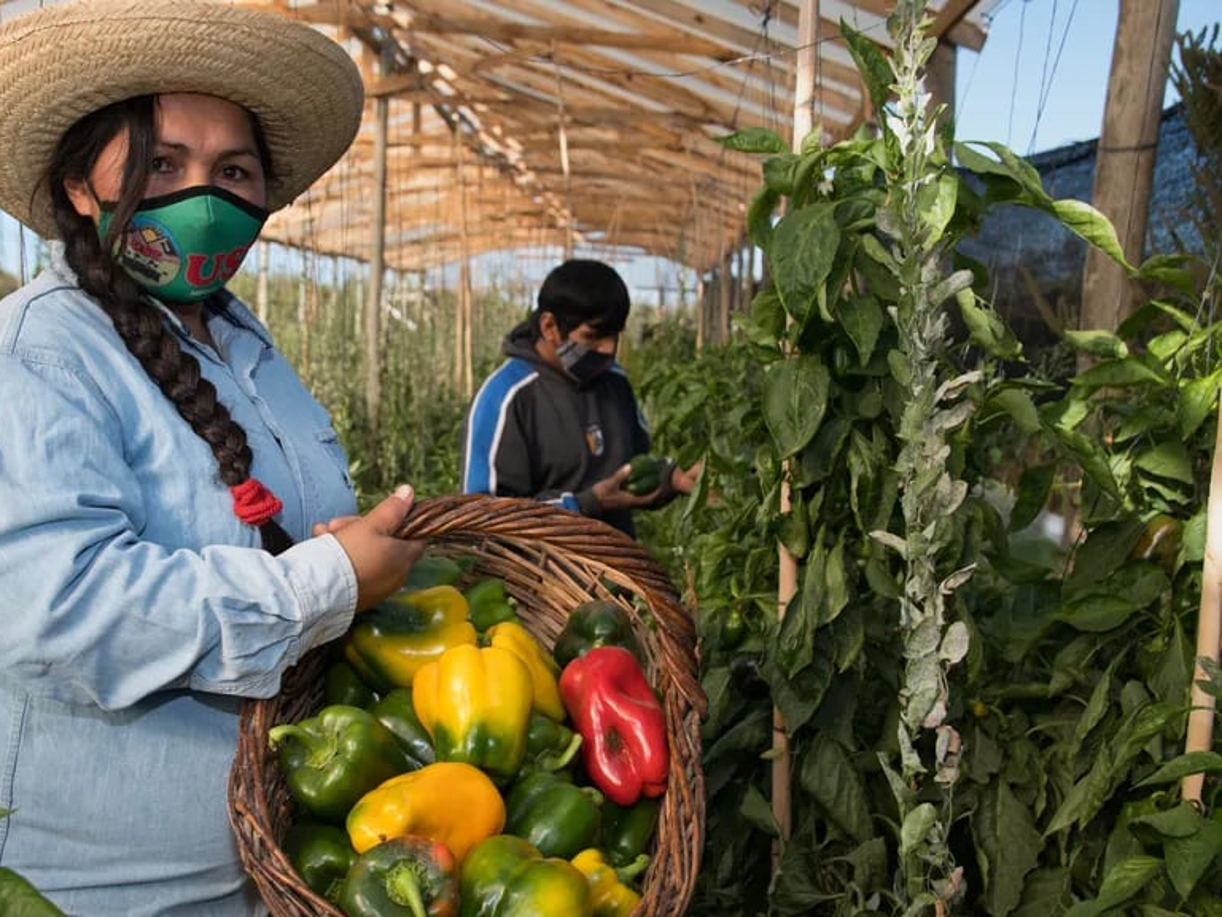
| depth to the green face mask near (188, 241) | 4 feet |
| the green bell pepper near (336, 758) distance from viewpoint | 4 feet |
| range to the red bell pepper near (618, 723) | 4 feet |
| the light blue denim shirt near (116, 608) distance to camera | 4 feet |
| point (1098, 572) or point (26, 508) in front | point (26, 508) |
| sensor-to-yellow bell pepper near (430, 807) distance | 4 feet |
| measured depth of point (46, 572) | 4 feet |
